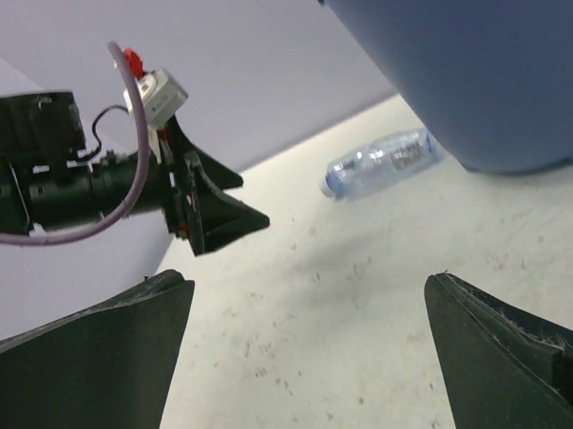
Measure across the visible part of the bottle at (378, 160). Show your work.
Real span ≈ 6.2 cm
Edge pixels: (371, 144), (390, 185)
Span in the image = √((390 - 371)² + (185 - 144)²) = 45 px
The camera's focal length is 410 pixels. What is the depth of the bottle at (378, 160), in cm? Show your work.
Distance = focal length · real span / span in the image = 410 · 6.2 / 45 = 56.5 cm
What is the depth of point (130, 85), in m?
0.321
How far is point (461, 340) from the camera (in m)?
0.116
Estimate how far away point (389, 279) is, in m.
0.456
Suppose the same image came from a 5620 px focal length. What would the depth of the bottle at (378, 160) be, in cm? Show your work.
Distance = focal length · real span / span in the image = 5620 · 6.2 / 45 = 774.3 cm
